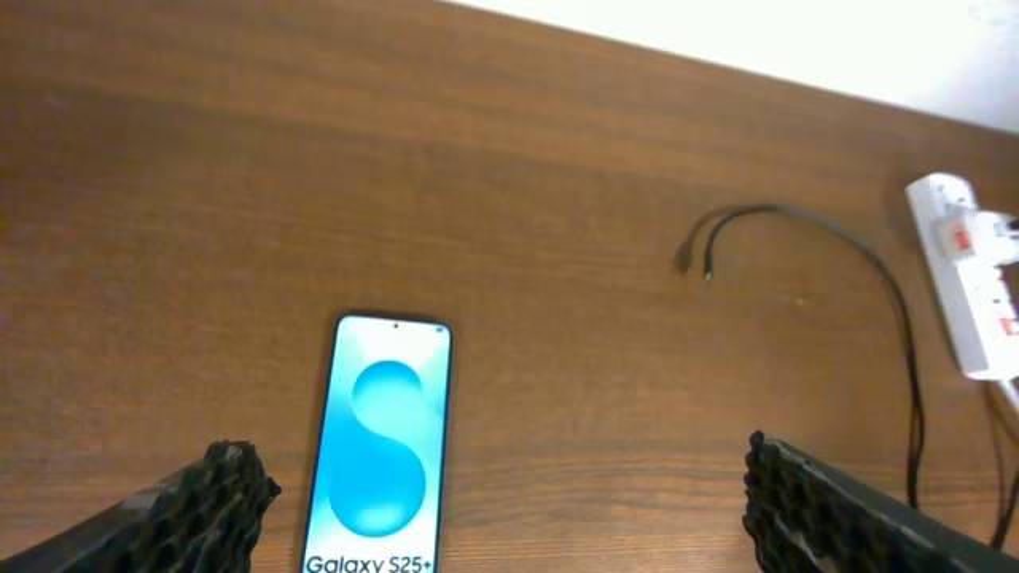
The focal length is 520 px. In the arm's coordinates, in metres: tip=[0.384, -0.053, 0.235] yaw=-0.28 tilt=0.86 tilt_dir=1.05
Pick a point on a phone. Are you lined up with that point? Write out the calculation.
Phone: pixel (376, 486)
Where the gripper would land if lowered vertically: (401, 482)
Error right in the picture ≈ -0.014 m
Error up in the picture ≈ -0.002 m
Picture right, in the arm's axes = (cos(yaw), sin(yaw)) = (cos(-0.28), sin(-0.28)) = (0.961, -0.276)
Picture up, in the arm's axes = (-sin(yaw), cos(yaw)) = (0.276, 0.961)
Move = error right × picture right + error up × picture up = -0.014 × (0.961, -0.276) + (-0.002) × (0.276, 0.961) = (-0.014, 0.002) m
Target = tip + move = (0.384, -0.053) + (-0.014, 0.002) = (0.370, -0.051) m
Distance to move = √((-0.014)² + 0.002²) = 0.014 m
Lined up (within 0.02 m)? 0.014 < 0.02, so yes
